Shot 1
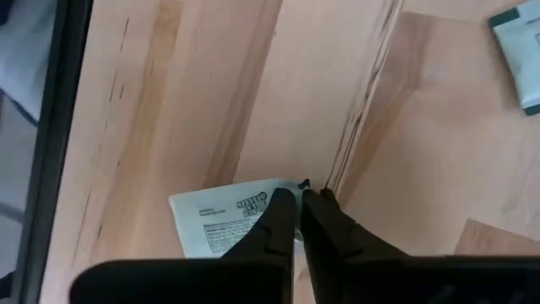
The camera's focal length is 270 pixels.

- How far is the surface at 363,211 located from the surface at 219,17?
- 0.079 metres.
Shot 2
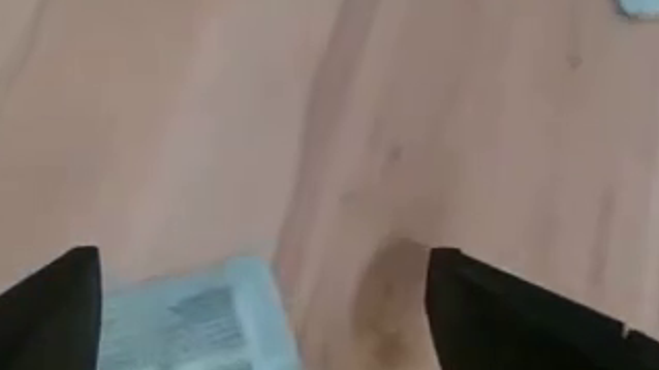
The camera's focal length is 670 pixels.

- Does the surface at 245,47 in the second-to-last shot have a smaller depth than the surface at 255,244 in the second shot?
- Yes.
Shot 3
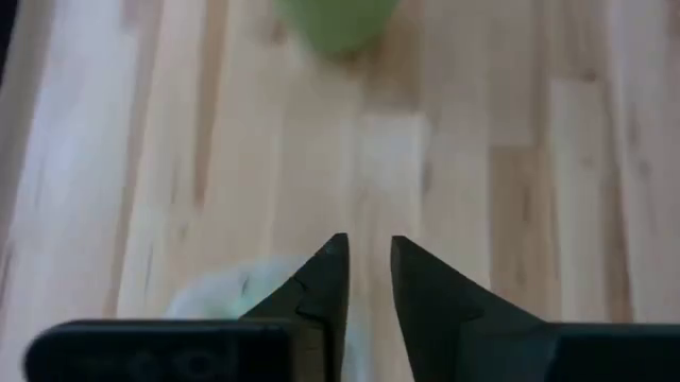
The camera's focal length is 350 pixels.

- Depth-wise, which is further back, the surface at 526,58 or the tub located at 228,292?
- The surface at 526,58.
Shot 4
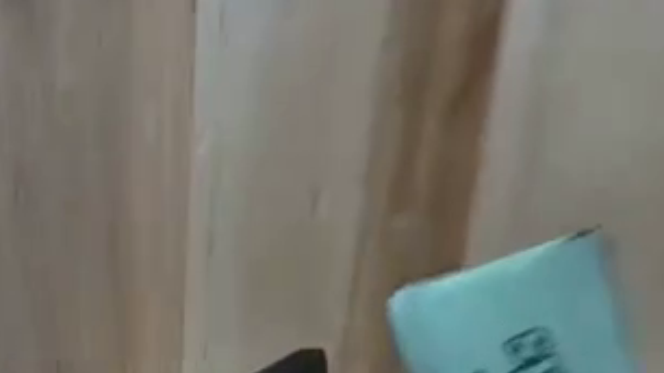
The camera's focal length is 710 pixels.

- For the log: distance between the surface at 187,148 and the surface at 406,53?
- 0.041 metres.
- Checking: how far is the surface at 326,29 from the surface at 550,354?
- 0.070 metres.
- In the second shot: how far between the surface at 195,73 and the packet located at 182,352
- 0.072 metres.
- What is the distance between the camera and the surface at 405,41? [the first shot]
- 0.079 metres.
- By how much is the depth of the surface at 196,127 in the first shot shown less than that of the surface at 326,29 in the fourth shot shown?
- 0.026 metres.
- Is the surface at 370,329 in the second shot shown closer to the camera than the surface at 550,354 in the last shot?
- No.
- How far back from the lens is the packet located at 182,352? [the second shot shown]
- 0.152 metres.
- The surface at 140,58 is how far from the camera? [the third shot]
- 0.255 metres.
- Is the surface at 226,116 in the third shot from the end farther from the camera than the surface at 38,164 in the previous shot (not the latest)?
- No.
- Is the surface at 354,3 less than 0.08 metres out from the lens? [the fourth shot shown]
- No.
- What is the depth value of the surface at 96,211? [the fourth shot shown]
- 0.135 metres.
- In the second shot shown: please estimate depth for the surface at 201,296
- 0.157 metres.
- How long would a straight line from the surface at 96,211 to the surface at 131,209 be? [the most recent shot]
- 0.006 metres.
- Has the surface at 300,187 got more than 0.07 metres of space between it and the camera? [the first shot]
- Yes.
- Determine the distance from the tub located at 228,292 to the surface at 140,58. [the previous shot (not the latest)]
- 0.185 metres.
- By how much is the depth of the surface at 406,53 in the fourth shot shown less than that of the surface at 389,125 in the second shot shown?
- 0.059 metres.
